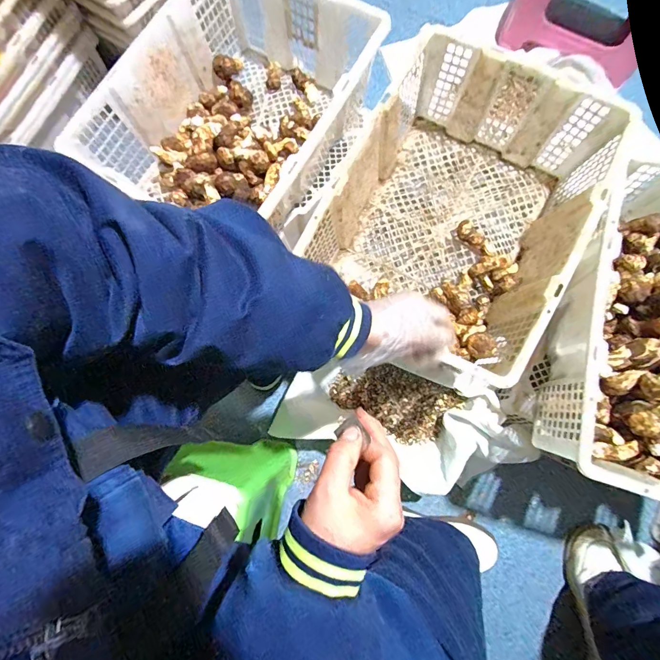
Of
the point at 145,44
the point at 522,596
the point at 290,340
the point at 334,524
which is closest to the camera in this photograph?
the point at 334,524

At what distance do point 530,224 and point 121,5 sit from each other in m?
0.913

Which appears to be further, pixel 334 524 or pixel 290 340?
pixel 290 340

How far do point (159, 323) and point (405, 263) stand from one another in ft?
1.578

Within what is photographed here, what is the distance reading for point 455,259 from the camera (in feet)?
2.159

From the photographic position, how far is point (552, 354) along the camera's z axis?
0.602 metres

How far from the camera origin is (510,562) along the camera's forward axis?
0.696 metres

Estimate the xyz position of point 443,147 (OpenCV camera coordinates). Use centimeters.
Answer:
(21.9, -35.2, 70.0)

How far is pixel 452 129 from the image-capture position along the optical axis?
2.273ft

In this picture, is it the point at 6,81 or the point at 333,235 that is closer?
the point at 333,235

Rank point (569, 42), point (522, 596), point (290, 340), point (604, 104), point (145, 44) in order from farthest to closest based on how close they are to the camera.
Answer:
point (569, 42) → point (522, 596) → point (145, 44) → point (604, 104) → point (290, 340)

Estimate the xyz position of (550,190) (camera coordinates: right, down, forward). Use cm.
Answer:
(40.3, -25.5, 66.6)

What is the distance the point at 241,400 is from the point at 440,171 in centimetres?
61.7

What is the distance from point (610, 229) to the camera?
0.495 meters

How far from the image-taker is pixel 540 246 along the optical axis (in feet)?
1.984

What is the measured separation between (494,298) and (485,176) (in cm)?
23.8

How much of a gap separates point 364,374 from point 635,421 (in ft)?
1.412

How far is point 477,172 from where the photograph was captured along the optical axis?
68.7cm

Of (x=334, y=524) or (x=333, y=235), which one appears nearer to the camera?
(x=334, y=524)

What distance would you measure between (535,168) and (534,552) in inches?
28.58

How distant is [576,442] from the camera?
476 mm

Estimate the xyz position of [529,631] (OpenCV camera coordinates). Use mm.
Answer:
(361, 546, 659)

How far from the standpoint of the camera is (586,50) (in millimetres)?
808
